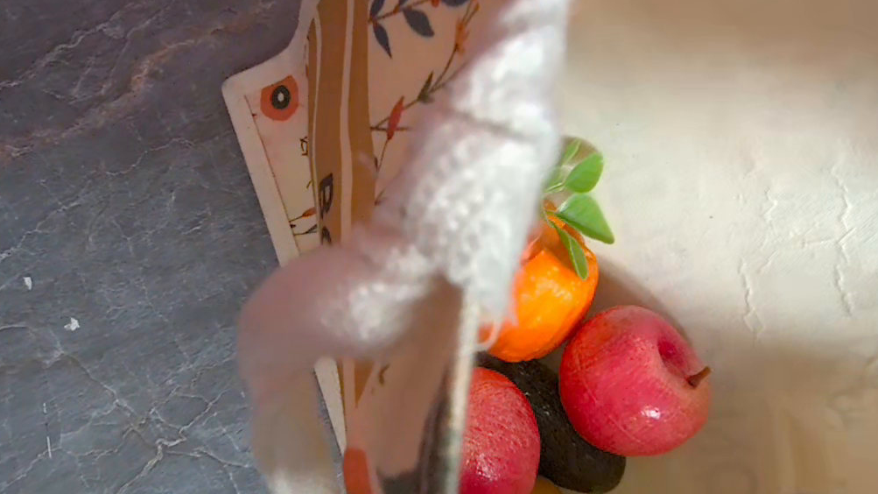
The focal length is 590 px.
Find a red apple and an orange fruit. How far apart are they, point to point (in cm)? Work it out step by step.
Red apple: pixel (635, 377), depth ≈ 24.4 cm
Orange fruit: pixel (553, 297), depth ≈ 25.5 cm
Offset in the image plane ≈ 4.3 cm
Depth offset = 25.5 - 24.4 = 1.1 cm
Total distance = sqrt(offset in the image plane^2 + depth offset^2) = sqrt(4.3^2 + 1.1^2) = 4.4 cm
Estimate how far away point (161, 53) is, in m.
0.323
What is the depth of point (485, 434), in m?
0.240
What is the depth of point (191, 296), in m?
0.313
